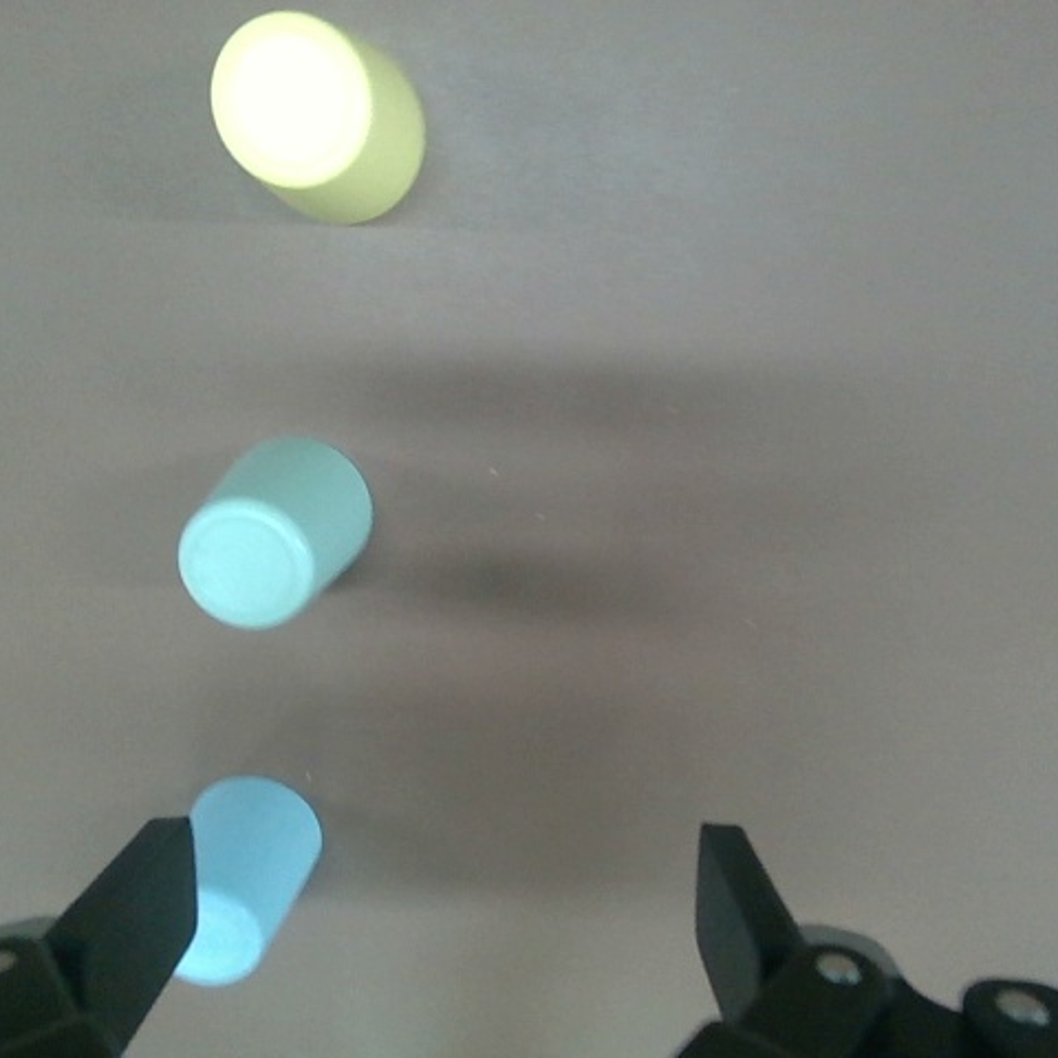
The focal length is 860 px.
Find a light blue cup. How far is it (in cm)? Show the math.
Position in the image: (254, 827)
Edges: (241, 977), (260, 780)
Apparent span = √((260 - 241)² + (977 - 780)²) = 198 px
True span ≈ 9.9 cm
Depth = focal length × true span / apparent span = 860 × 9.9 / 198 = 43.0 cm
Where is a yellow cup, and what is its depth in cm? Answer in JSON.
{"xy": [318, 111], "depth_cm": 29.7}
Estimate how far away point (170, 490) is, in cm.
42.5
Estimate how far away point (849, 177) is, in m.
0.38
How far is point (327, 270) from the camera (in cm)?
39.2
